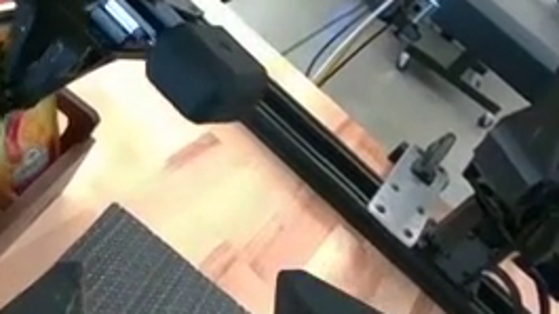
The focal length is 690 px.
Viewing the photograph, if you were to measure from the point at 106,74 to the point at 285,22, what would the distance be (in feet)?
9.283

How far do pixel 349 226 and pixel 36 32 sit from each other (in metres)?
0.367

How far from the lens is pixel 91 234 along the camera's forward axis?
16.24 inches

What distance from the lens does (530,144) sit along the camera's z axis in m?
0.560

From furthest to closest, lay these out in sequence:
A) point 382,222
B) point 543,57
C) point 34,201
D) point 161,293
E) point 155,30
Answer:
point 543,57 → point 382,222 → point 161,293 → point 34,201 → point 155,30

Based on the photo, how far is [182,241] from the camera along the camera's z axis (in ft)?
1.528

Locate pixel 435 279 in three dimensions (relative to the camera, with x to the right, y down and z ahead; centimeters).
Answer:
(12.6, 10.4, 61.3)

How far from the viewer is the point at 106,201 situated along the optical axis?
1.456 ft

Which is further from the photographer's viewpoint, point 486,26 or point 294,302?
point 486,26

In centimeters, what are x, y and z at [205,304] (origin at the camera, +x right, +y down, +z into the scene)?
(-4.8, 9.5, 43.6)

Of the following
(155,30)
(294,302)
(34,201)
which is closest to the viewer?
(294,302)

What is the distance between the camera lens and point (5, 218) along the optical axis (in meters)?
0.315

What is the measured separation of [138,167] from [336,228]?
0.194 meters

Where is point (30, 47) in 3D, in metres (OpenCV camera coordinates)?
(-0.123, -0.055, 0.324)

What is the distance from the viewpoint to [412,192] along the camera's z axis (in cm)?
66.5

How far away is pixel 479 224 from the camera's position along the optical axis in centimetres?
60.2

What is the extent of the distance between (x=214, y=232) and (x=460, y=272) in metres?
0.237

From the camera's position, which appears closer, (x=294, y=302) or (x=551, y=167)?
(x=294, y=302)

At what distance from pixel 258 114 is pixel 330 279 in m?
0.168

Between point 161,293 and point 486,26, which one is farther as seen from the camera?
point 486,26

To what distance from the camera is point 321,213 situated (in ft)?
1.985

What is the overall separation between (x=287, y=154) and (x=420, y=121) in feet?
9.802

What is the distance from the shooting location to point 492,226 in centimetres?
59.7
